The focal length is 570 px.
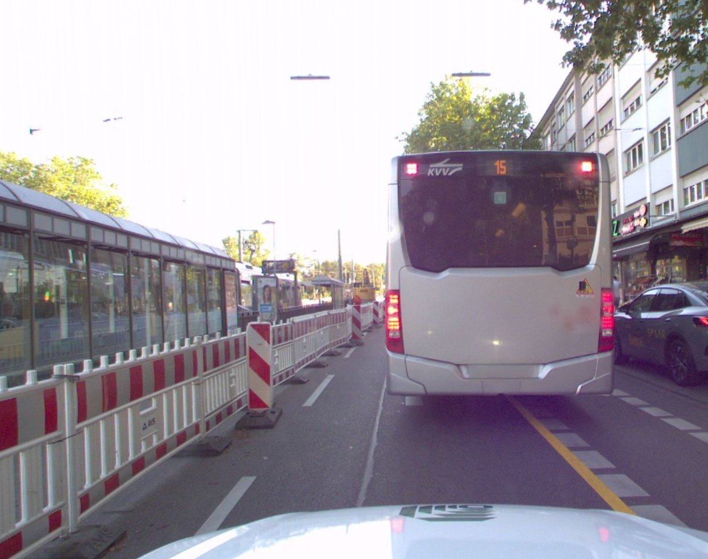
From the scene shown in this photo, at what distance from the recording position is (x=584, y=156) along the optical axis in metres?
5.94

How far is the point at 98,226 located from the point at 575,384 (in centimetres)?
753

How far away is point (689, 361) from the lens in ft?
25.6

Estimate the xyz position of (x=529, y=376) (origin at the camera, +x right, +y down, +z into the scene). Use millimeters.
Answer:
(1913, 1030, 5912)

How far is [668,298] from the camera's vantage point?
905cm

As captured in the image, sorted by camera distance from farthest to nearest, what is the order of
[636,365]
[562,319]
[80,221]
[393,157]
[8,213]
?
[636,365] > [80,221] > [8,213] > [393,157] > [562,319]

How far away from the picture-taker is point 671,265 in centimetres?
2224

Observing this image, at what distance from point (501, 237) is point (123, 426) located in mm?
3917

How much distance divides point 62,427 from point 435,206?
156 inches

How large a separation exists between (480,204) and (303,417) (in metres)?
3.38

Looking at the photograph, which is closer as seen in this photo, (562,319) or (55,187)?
(562,319)

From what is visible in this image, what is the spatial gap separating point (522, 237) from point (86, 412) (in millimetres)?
4237

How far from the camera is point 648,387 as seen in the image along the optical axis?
834 centimetres

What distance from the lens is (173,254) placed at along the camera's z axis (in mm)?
12649

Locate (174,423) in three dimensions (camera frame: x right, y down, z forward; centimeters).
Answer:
(-152, 125, 529)

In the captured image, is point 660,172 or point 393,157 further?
point 660,172

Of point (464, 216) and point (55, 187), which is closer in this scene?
point (464, 216)

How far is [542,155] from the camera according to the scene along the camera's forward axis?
237 inches

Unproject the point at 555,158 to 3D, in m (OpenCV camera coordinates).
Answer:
(2.21, -1.30, 5.95)

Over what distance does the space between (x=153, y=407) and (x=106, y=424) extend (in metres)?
0.75

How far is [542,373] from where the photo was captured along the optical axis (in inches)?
232

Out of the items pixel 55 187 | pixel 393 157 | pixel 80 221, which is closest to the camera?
pixel 393 157

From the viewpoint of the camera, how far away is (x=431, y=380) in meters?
6.13
